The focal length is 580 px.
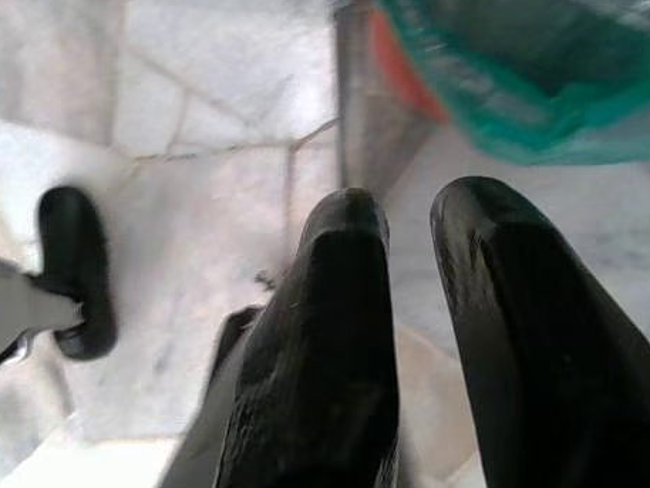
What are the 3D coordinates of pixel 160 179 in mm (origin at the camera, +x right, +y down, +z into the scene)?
(-181, -71, 634)

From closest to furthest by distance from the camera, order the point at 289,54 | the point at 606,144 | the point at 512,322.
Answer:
the point at 512,322 < the point at 606,144 < the point at 289,54

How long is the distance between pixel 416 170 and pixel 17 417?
53.6cm

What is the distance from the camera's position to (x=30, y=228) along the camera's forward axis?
64.9cm

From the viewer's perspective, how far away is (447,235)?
90mm

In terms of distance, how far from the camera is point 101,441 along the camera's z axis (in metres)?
0.677

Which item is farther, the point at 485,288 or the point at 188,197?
the point at 188,197

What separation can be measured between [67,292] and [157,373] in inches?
5.41

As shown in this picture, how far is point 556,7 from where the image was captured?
0.317 m

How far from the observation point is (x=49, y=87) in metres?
0.625

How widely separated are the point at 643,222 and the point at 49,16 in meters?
0.682

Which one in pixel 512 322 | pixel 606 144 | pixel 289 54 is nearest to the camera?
pixel 512 322

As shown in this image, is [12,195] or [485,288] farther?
[12,195]

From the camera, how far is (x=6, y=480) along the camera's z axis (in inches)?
27.18

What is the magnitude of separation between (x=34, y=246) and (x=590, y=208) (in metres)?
0.615

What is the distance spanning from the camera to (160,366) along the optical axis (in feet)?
2.170

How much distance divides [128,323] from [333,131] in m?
0.315

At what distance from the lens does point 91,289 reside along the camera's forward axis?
63.3cm

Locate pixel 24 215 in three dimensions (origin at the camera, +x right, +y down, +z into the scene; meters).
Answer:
(-0.338, -0.032, 0.647)

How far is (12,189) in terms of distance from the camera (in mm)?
644

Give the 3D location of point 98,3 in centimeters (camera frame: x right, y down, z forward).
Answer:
(-24.6, -26.1, 60.9)
